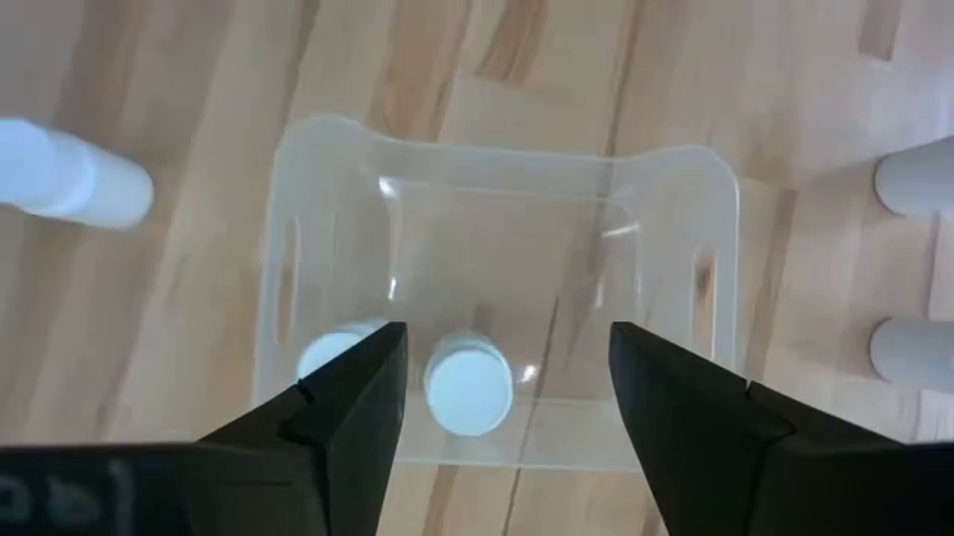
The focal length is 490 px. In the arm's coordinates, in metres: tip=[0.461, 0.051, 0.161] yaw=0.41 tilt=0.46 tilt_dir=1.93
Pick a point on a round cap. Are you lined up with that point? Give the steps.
Round cap: pixel (468, 380)
Where the gripper would land: (484, 330)
Offset right in the image ≈ -0.010 m
Offset up in the image ≈ -0.018 m
Image right, in the arm's axes = (cos(yaw), sin(yaw)) = (cos(0.41), sin(0.41)) = (0.917, 0.399)
Image up, in the arm's axes = (-sin(yaw), cos(yaw)) = (-0.399, 0.917)
Move = offset right · image right + offset up · image up = -0.010 · (0.917, 0.399) + (-0.018) · (-0.399, 0.917) = (-0.002, -0.020) m
Target = tip + move = (0.461, 0.051) + (-0.002, -0.020) = (0.459, 0.031) m
Length of the move = √((-0.002)² + (-0.020)²) = 0.02010 m
Lined up (within 0.02 m)? 0.02010 ≥ 0.02, so no
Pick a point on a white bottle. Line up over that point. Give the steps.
White bottle: pixel (67, 180)
Where the gripper would land: (484, 330)
Offset right in the image ≈ -0.187 m
Offset up in the image ≈ 0.067 m
Image right, in the arm's axes = (cos(yaw), sin(yaw)) = (cos(0.41), sin(0.41)) = (0.917, 0.399)
Image up, in the arm's axes = (-sin(yaw), cos(yaw)) = (-0.399, 0.917)
Move = offset right · image right + offset up · image up = -0.187 · (0.917, 0.399) + 0.067 · (-0.399, 0.917) = (-0.198, -0.013) m
Target = tip + move = (0.461, 0.051) + (-0.198, -0.013) = (0.263, 0.038) m
Length of the move = √((-0.198)² + (-0.013)²) = 0.198 m
Lined up to begin with (within 0.02 m)? 0.198 ≥ 0.02, so no
